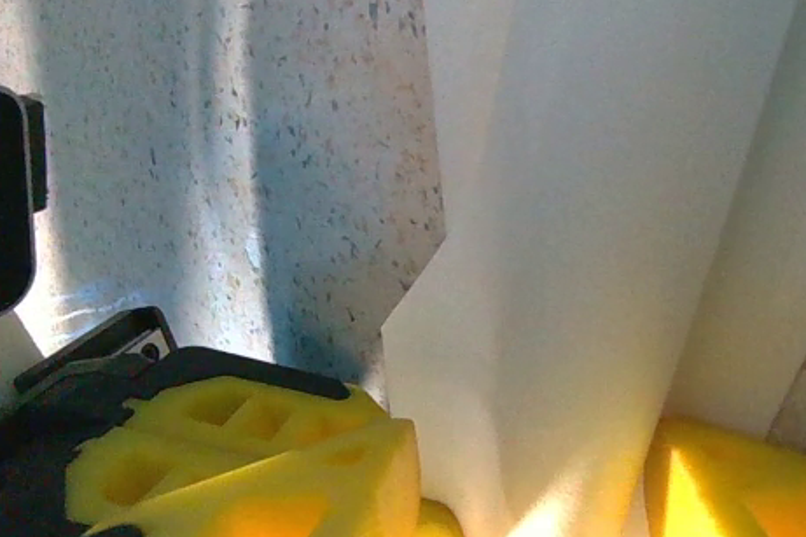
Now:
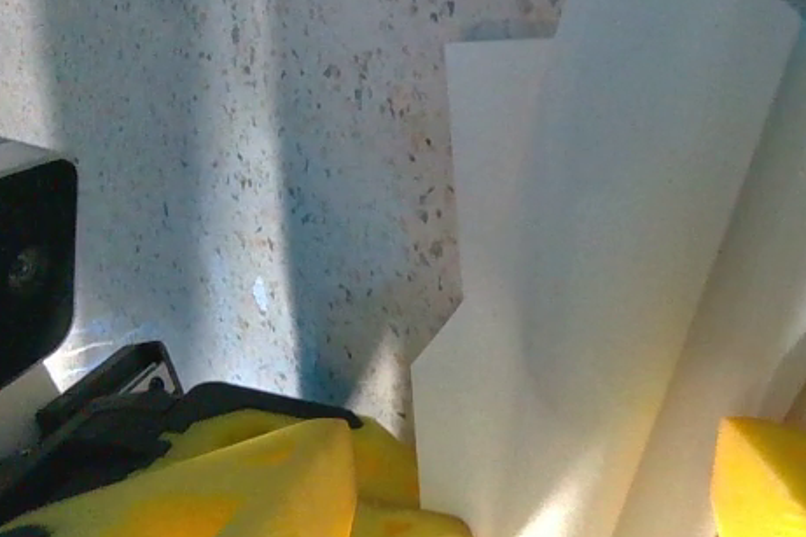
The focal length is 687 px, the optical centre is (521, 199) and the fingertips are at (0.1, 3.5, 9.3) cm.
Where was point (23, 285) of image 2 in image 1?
out of view
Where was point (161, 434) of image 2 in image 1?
[125, 401]
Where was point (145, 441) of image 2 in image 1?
[108, 408]
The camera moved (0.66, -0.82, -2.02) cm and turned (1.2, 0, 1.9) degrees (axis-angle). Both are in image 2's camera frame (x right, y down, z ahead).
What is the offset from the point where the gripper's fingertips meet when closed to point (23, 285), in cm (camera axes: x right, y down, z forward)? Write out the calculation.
Match in image 1: out of view, so can't triangulate
Depth ≈ 12.1 cm
Right of the camera = (x − centre x) × depth / focal length = (23 − 521) × 12.1 / 687 = -8.8 cm
Down from the camera = (y − centre y) × depth / focal length = (285 − 199) × 12.1 / 687 = 1.5 cm
Offset = (right, down, depth) − fingertips = (-8.8, 1.5, 12.1) − (0.1, 3.5, 9.3) = (-8.9, -2.0, 2.8) cm
Would the fingertips close on that exact spot? no
